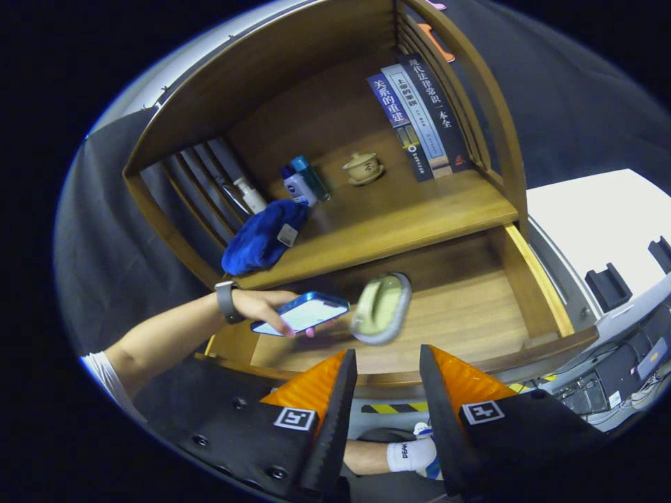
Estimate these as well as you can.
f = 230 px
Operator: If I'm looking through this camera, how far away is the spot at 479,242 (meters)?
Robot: 0.325
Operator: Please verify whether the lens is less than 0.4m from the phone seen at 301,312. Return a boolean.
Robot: true
